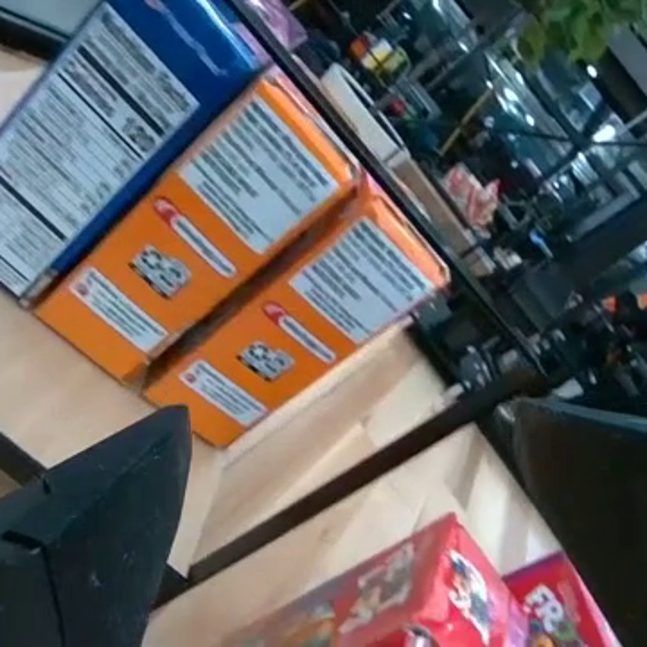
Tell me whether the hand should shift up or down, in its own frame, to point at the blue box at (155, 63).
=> Up
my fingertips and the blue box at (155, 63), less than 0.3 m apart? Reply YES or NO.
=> YES
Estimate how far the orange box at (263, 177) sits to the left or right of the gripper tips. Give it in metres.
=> Left: 0.021 m
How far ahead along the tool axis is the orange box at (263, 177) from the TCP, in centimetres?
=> About 8.0 cm
